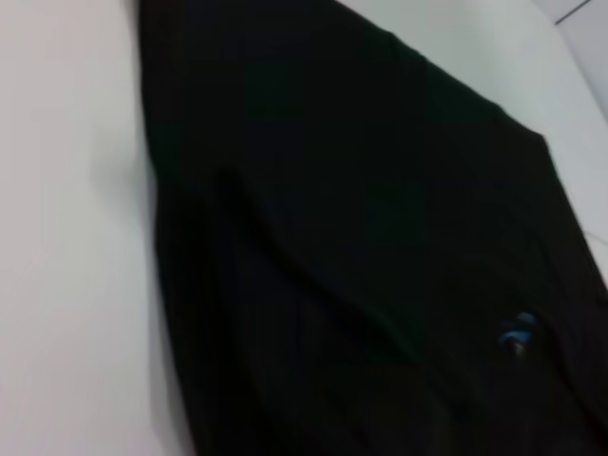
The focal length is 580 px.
Quick one: depth of pixel (550, 55)? Report lengths in cm. A rough figure will do. Answer in JSON.
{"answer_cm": 89}
Check whether pixel (366, 304) lies at a greater depth than pixel (351, 191). Answer in JSON.
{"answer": false}
Straight-line distance, pixel (351, 191) to pixel (465, 254)? Report lengths in cm. A rough figure will do. Answer in JSON.
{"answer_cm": 11}
